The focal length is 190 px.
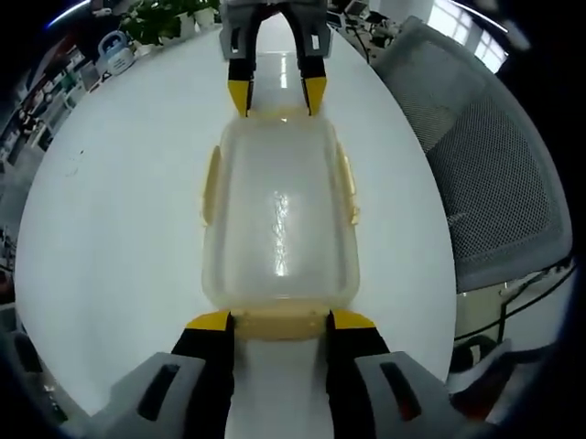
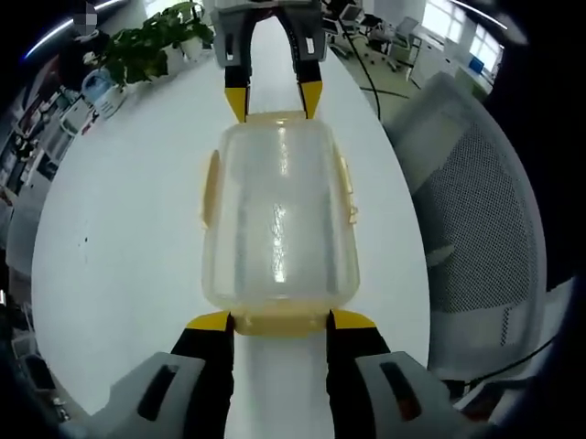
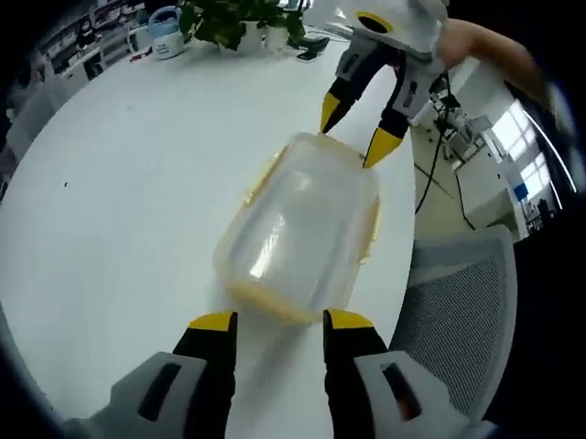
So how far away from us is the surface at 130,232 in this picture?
17.8 cm
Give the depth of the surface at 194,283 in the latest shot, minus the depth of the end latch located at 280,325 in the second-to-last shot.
7.3 cm
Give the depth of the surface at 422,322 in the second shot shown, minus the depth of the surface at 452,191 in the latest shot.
-153.9 cm
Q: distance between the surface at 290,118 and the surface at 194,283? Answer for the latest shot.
29.7 cm
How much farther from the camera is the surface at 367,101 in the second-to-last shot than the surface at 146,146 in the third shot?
10.1 cm
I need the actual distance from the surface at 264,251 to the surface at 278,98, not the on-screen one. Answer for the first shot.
20.0 cm
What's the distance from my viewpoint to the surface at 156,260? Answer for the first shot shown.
14.2 cm
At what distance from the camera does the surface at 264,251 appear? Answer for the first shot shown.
12.4 cm
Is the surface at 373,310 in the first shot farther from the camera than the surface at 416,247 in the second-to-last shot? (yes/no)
no
